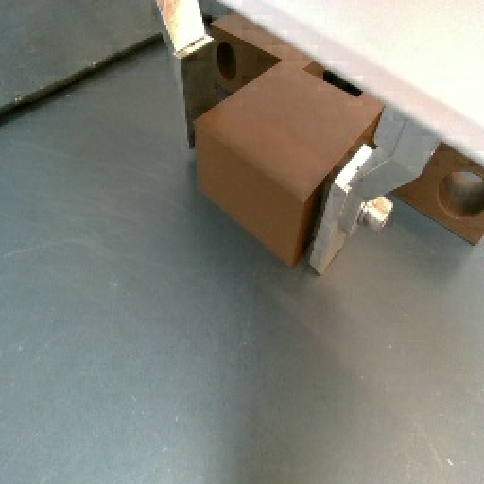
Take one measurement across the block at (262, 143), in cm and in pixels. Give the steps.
Actual span ≈ 5.8 cm
Opposite edges: (208, 113), (326, 179)
Span in the image = √((326 − 208)² + (179 − 113)²) = 135 px
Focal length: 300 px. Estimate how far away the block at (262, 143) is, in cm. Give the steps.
Depth = focal length × actual span / span in the image = 300 × 5.8 / 135 = 12.9 cm
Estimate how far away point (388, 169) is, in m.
0.10
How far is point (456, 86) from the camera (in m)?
0.06
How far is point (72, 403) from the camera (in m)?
0.10
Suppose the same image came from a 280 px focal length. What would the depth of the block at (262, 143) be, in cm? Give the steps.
Depth = focal length × actual span / span in the image = 280 × 5.8 / 135 = 12.0 cm
